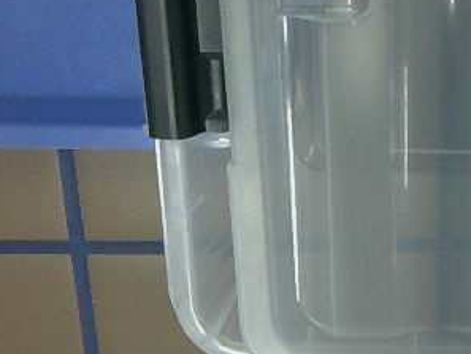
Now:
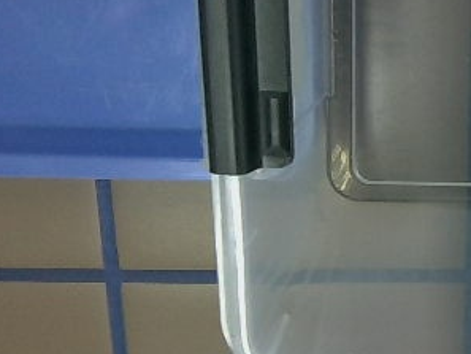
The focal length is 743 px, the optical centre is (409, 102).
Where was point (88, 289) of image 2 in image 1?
[53, 261]
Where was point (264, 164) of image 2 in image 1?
[207, 128]
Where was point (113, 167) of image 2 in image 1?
[74, 137]
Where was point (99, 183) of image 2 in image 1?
[61, 153]
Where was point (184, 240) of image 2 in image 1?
[148, 211]
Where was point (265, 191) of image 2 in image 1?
[214, 158]
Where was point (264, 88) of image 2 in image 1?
[204, 49]
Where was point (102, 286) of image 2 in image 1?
[67, 258]
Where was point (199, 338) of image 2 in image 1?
[167, 310]
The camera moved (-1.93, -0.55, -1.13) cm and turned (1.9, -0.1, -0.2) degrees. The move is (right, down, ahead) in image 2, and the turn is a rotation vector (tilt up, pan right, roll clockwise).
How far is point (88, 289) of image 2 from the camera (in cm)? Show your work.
In image 1: (53, 261)
Lens distortion: small
With the camera's turn undone = (53, 261) rotated by (-1.9, 0.1, 0.2) degrees = (51, 286)
Shift in x = 51 - 88 = -37 px
Pixels from centre = 51 - 409 = -358 px
Depth = (focal length · move right - pixels from centre · move ahead) / shift = (743 · (-1.93) - (-358) · (-1.13)) / (-37) = (-1433.99 - 404.54) / (-37) = -1838.53 / (-37) = 49.7 cm
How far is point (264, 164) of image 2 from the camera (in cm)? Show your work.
In image 1: (207, 128)
Lens distortion: small
With the camera's turn undone = (207, 128) rotated by (-1.9, 0.1, 0.2) degrees = (208, 152)
Shift in x = 208 - 264 = -56 px
Pixels from centre = 208 - 409 = -201 px
Depth = (focal length · move right - pixels from centre · move ahead) / shift = (743 · (-1.93) - (-201) · (-1.13)) / (-56) = (-1433.99 - 227.13) / (-56) = -1661.12 / (-56) = 29.7 cm
